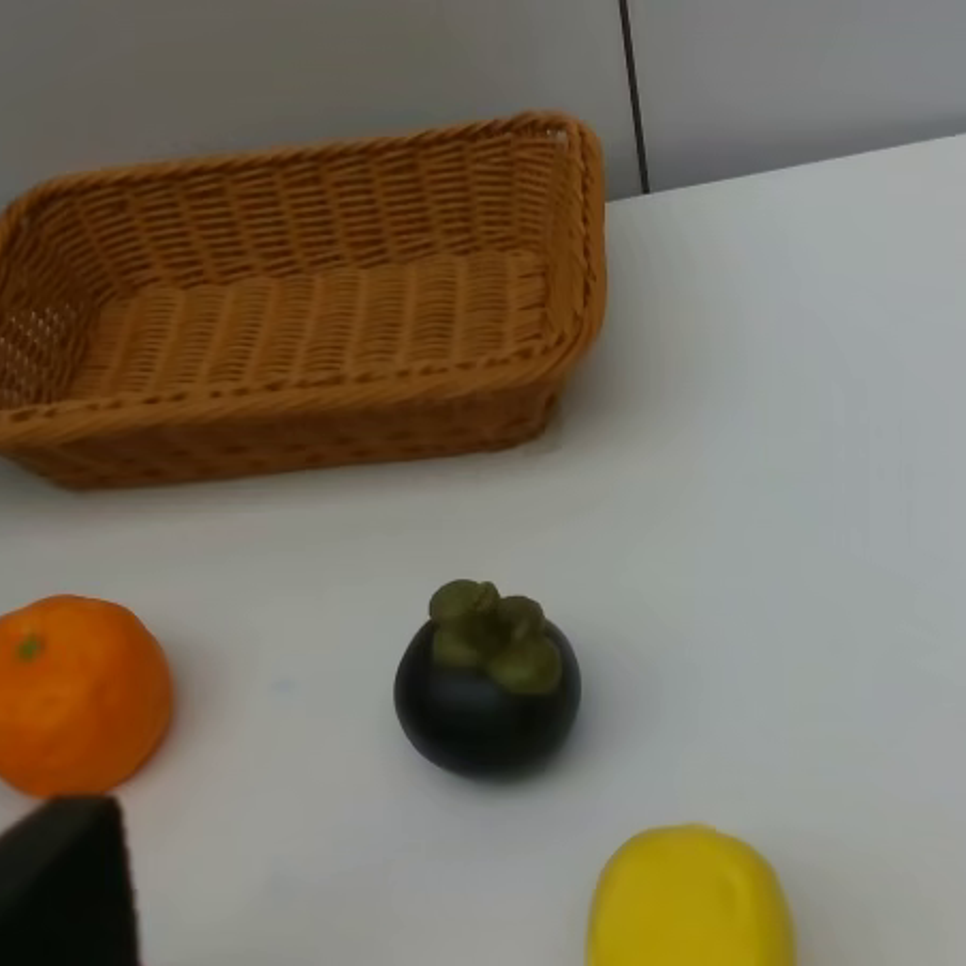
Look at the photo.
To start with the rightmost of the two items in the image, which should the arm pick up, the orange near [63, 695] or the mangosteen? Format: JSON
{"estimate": "the mangosteen"}
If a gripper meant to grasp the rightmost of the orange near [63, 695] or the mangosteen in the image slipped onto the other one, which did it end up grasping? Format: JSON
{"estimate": "the orange"}
